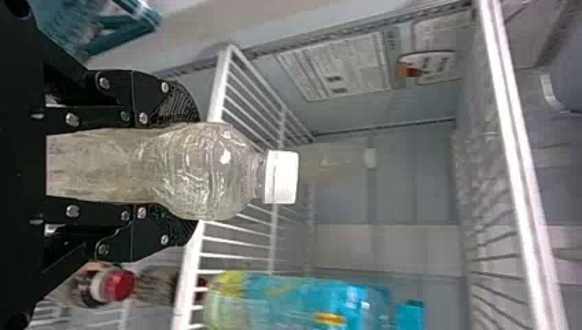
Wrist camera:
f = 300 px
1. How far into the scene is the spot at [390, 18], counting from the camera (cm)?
33.4
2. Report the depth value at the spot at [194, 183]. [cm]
14.4
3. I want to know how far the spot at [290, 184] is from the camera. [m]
0.161
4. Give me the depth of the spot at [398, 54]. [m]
0.390
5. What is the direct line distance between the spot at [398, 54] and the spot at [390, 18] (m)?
0.066
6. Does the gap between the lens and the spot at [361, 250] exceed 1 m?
No.
